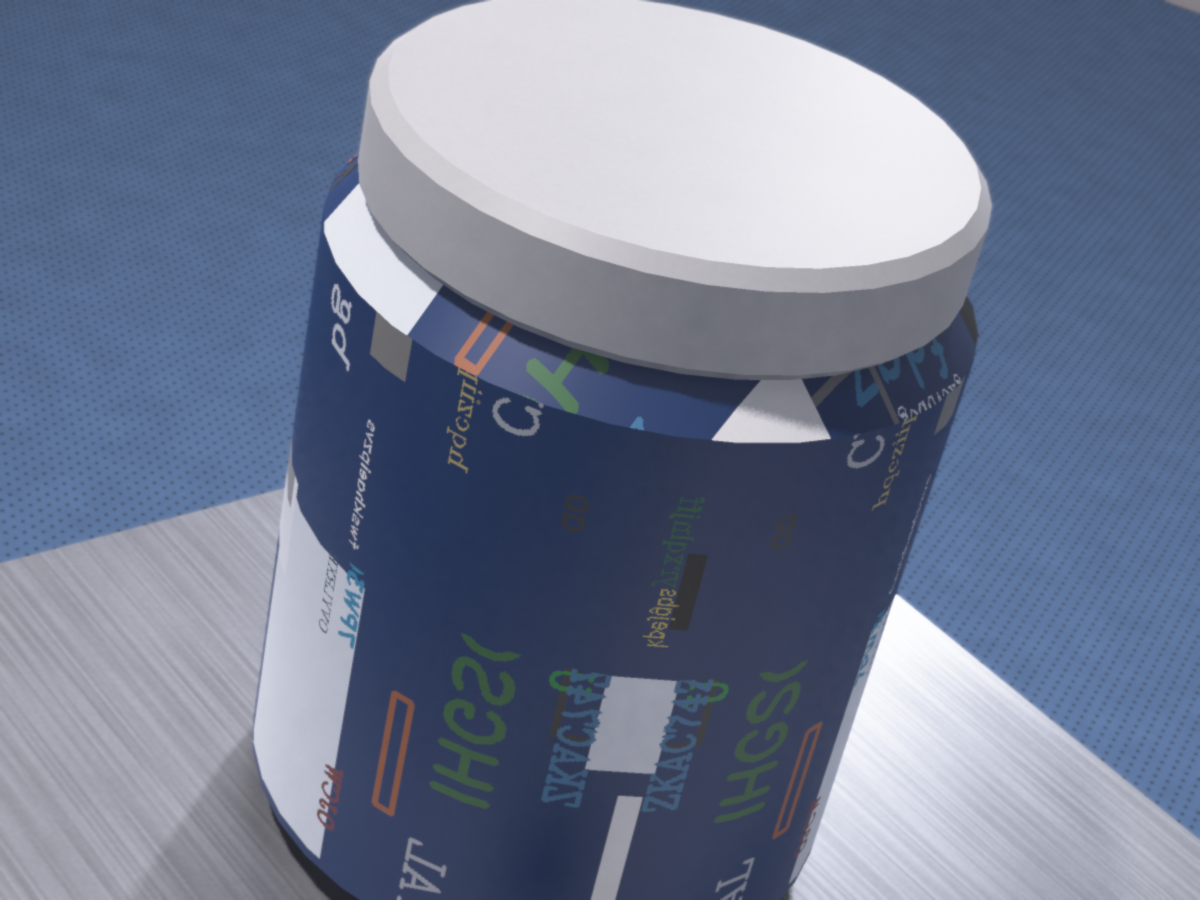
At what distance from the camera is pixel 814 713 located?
0.937 feet

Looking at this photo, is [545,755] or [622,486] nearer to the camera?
[622,486]

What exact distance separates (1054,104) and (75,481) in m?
2.304

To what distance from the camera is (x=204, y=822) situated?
31.2 centimetres

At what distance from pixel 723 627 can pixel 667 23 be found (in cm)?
8.7

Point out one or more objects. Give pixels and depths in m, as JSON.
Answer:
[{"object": "jar", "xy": [606, 453], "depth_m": 0.249}]

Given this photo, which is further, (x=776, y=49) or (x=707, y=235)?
(x=776, y=49)

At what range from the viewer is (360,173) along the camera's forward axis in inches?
10.58

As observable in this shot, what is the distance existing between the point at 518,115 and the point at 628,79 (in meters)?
0.022

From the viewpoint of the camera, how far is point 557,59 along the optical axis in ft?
0.919

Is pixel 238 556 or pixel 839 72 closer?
pixel 839 72

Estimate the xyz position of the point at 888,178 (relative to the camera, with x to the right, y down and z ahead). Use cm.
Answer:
(3.6, -3.4, 26.9)

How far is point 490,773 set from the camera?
0.276m

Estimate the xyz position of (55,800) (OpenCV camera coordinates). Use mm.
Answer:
(-78, 50, 310)

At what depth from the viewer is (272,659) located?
30.3 centimetres

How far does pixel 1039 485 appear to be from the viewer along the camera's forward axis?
2.968 meters

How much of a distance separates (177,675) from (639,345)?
0.125 metres

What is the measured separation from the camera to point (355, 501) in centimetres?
27.1
